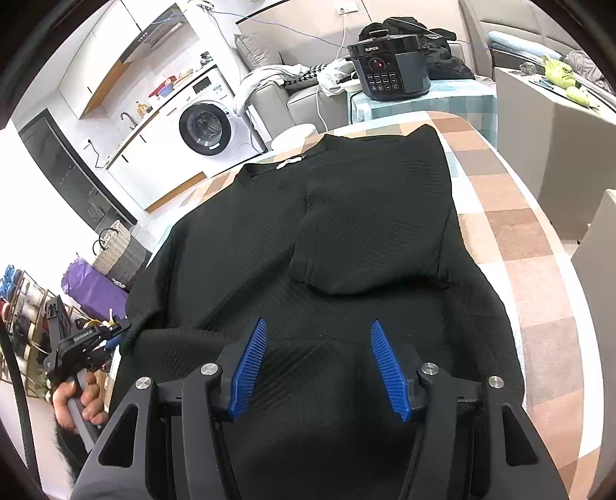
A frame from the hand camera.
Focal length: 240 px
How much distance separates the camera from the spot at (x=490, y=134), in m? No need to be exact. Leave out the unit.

0.67

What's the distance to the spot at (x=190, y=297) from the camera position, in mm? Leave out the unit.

282

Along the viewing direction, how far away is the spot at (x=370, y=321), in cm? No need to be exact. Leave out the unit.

18

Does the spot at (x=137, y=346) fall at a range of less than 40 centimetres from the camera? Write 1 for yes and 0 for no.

1

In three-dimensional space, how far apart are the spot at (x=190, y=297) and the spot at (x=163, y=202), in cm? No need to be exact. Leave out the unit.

272

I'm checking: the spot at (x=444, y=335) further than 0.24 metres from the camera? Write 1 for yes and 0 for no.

0

